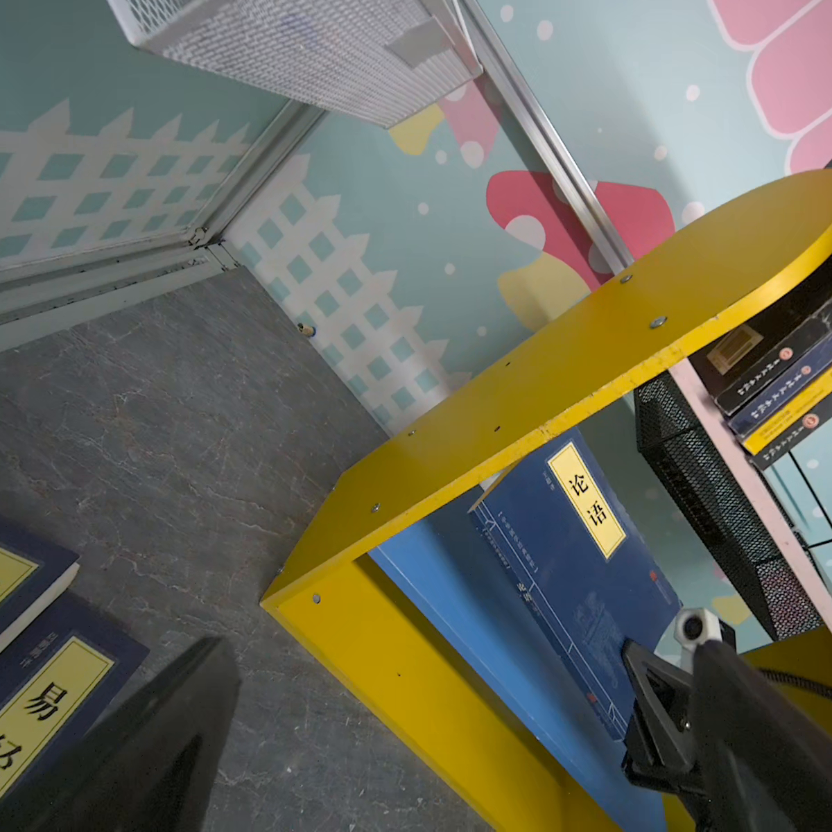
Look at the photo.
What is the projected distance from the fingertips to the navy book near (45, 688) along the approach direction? approx. 11.8 cm
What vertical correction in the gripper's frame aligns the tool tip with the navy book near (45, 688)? 17.9 cm down
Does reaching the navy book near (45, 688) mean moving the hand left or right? left
